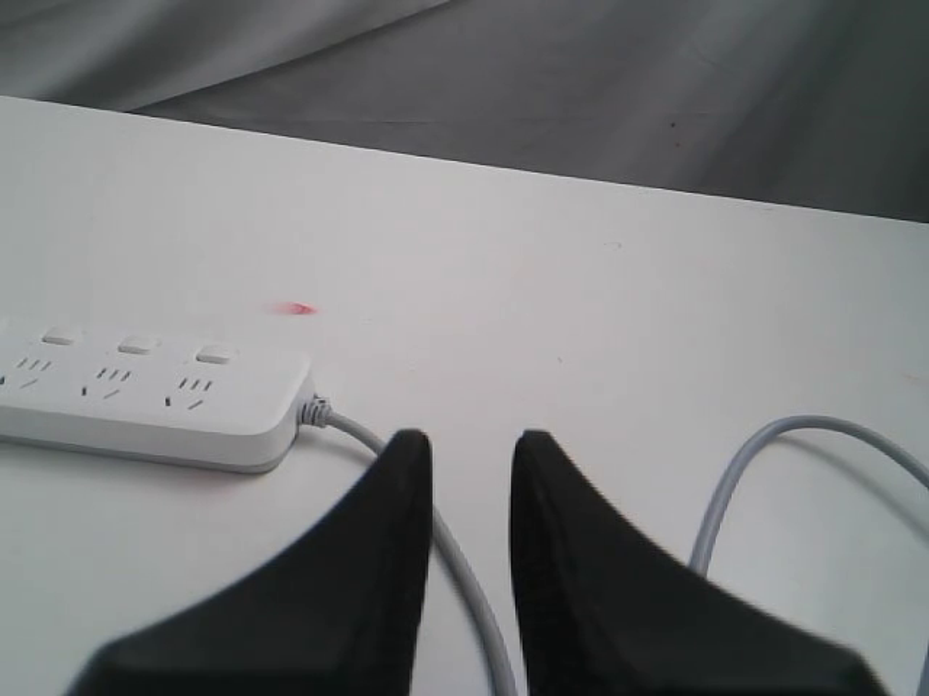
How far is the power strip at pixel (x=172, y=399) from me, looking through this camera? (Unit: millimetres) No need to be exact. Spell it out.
Three hundred fifty-one millimetres.

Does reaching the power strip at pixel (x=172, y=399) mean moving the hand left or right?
Left.

